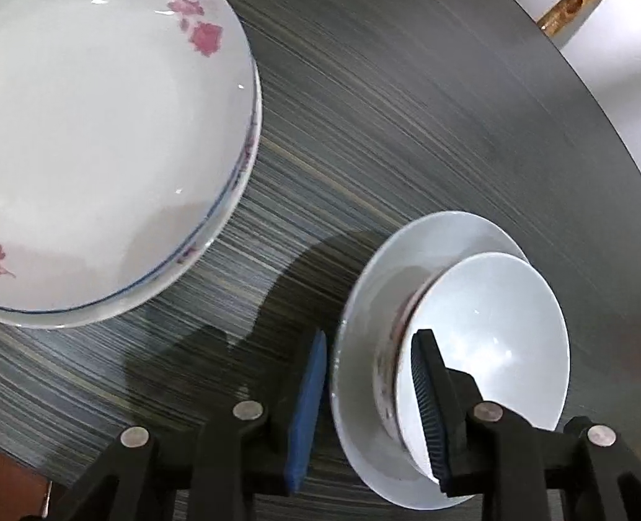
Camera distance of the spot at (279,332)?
Maybe 193 mm.

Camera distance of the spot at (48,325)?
Maybe 116 mm.

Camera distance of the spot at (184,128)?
Maybe 170 mm.

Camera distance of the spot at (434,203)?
Maybe 249 mm.

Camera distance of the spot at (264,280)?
Maybe 192 mm.

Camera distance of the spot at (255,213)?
Maybe 194 mm.

